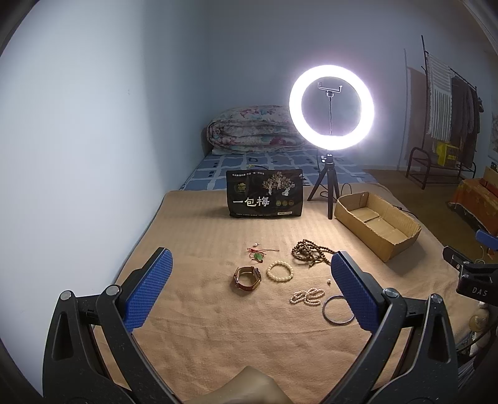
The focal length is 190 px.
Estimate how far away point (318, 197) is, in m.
0.706
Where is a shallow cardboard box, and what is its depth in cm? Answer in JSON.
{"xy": [388, 230], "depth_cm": 47.6}
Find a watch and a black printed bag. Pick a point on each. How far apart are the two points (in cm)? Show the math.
Watch: at (244, 269), depth ≈ 40.5 cm
Black printed bag: at (256, 192), depth ≈ 58.8 cm
Gap in the image plane ≈ 17.8 cm
Depth gap = 58.8 − 40.5 = 18.3 cm
Total distance = √(gap in the image plane² + depth gap²) = √(17.8² + 18.3²) = 25.5 cm
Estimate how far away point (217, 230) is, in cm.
55.3
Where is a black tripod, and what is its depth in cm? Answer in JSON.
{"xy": [332, 185], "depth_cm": 57.8}
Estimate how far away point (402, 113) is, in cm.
152.4
